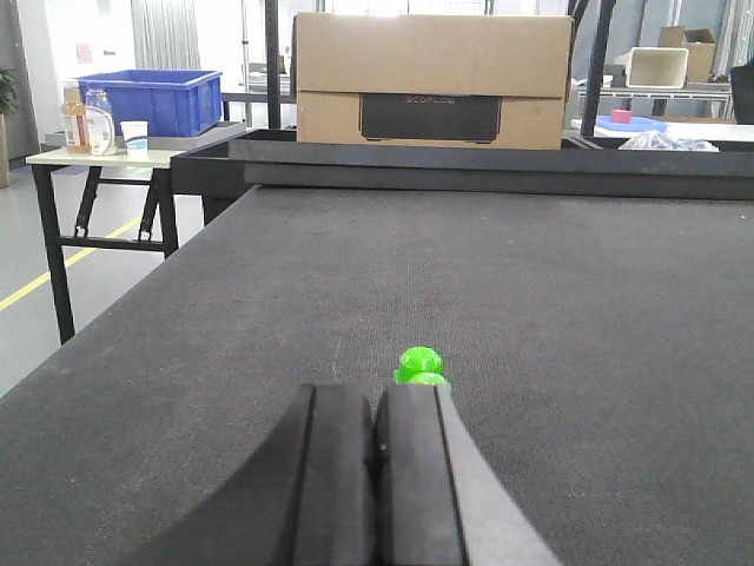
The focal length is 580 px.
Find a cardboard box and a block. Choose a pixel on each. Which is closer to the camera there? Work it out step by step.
Cardboard box: at (429, 77), depth ≈ 97.9 cm
Block: at (420, 363), depth ≈ 34.1 cm
Compare the depths: 34.1 < 97.9
Closer to the camera: block
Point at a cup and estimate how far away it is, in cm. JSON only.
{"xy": [136, 137], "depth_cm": 152.0}
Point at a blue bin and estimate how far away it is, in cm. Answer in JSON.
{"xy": [153, 100], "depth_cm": 159.1}
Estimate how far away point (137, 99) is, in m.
1.599
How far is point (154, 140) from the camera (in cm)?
160.4
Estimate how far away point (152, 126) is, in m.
1.619
